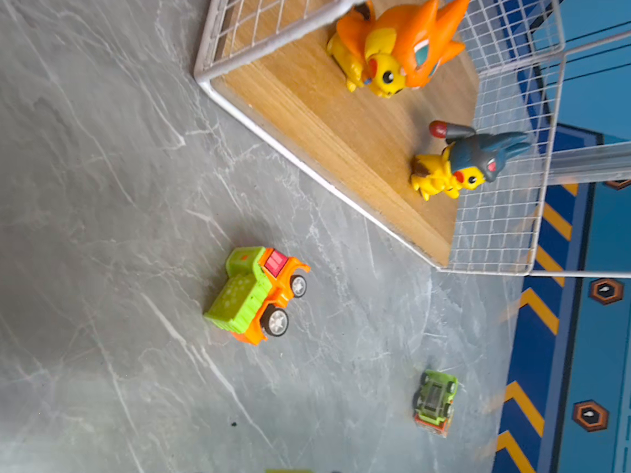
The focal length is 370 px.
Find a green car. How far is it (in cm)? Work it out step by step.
Location: (435, 401)
Edges: (426, 427), (444, 371)
Apparent span = √((444 - 426)² + (427 - 371)²) = 59 px
True span ≈ 5.4 cm
Distance = focal length × true span / apparent span = 370 × 5.4 / 59 = 33.9 cm
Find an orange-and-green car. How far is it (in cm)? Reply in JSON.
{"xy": [259, 295], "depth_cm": 17.3}
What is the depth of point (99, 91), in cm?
14.2
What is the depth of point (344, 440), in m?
0.282
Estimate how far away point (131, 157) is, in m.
0.152
